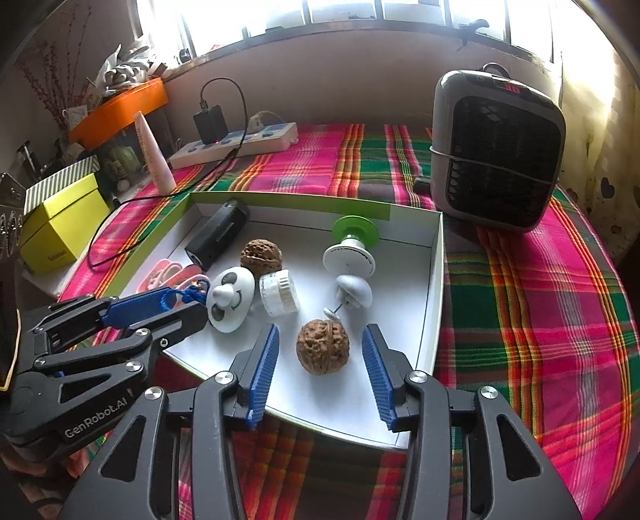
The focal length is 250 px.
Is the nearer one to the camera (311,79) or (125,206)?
(125,206)

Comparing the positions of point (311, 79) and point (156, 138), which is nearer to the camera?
point (311, 79)

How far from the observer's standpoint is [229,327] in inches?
5.75

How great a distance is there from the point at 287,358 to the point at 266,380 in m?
0.05

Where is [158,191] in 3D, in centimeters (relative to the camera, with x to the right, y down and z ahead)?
(-25.8, -12.4, 32.3)

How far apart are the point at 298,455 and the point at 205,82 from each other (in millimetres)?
645

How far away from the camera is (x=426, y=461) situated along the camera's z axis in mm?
42

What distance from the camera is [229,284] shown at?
151 mm

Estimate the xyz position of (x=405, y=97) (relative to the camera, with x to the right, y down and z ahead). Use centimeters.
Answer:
(16.8, -32.9, 36.9)

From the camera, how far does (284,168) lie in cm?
29.8

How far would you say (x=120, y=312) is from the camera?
117mm

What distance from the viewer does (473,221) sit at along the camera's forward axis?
0.18 metres

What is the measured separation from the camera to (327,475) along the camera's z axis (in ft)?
0.30

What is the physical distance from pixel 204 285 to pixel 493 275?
0.22 meters

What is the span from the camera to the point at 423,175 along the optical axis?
25.2 cm

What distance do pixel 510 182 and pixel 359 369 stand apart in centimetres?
17.5

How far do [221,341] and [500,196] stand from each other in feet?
0.77

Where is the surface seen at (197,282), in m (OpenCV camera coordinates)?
(-0.089, 0.010, 0.166)

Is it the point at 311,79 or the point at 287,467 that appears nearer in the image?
the point at 287,467

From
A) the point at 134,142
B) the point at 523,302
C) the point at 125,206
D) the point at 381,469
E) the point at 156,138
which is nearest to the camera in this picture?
the point at 381,469

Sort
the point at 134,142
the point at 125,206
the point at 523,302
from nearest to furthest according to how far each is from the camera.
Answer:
1. the point at 523,302
2. the point at 125,206
3. the point at 134,142

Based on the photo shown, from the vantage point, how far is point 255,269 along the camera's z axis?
16.3 cm

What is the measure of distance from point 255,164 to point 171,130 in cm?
37.7
